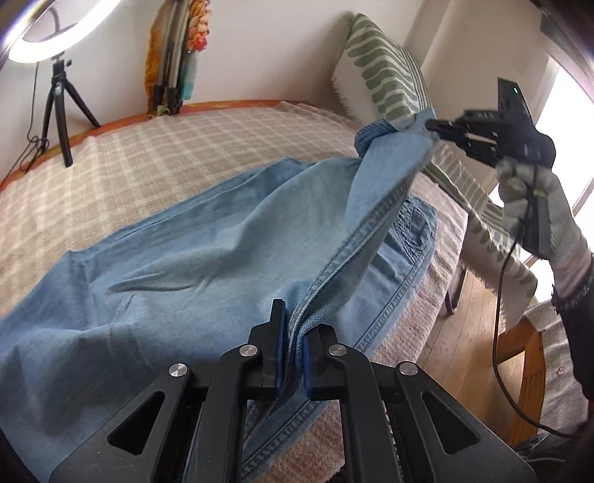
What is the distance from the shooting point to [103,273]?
152 millimetres

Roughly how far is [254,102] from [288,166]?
41.9 centimetres

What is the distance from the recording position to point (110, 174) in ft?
0.789

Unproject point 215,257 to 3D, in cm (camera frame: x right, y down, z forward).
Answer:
(-6.6, 0.8, 18.7)

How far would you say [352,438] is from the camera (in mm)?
40

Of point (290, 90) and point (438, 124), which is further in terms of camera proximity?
point (290, 90)

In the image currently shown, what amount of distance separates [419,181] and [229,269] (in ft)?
1.764

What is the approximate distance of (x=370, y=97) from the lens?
2.009ft

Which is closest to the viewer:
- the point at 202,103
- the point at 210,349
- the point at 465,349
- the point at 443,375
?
the point at 210,349

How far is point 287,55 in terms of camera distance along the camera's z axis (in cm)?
52.0

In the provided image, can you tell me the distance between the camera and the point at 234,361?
0.223 ft

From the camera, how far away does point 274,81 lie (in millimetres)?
579

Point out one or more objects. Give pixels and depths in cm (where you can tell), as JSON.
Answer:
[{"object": "tripod", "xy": [59, 108]}, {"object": "green-striped pillow", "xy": [386, 74], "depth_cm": 54.0}, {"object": "beige checked blanket", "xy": [148, 164], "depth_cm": 27.4}]

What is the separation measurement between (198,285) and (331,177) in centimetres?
20.1

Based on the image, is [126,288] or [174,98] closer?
[126,288]

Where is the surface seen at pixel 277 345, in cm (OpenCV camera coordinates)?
(-0.6, 3.6, 7.9)

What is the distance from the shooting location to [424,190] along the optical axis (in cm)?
48.2

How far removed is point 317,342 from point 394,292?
0.180 m
